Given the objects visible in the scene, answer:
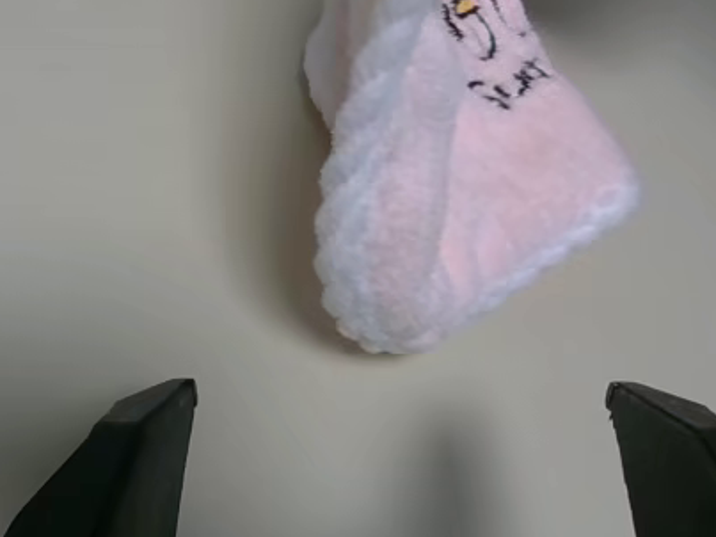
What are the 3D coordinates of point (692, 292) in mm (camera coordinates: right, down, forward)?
(111, 8, 237)

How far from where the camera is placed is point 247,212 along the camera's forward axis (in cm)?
18.6

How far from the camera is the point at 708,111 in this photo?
0.302 m

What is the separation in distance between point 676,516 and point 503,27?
14.8 centimetres

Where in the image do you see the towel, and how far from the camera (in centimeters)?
(480, 168), 18.2 centimeters

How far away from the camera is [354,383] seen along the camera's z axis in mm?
171

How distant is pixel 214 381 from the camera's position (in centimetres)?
15.9

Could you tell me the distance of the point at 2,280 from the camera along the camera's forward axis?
6.00 inches

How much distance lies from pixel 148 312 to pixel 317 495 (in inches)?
2.26

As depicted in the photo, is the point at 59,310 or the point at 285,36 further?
the point at 285,36

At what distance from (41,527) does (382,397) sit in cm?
10.6

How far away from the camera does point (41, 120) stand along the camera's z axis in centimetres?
17.7

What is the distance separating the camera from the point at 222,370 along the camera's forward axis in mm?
161

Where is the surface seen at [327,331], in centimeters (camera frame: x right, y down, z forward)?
(-0.8, 1.6, 17.7)

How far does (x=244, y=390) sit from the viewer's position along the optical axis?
16.1 centimetres

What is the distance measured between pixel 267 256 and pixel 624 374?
110 mm

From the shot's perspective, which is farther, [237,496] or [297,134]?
[297,134]
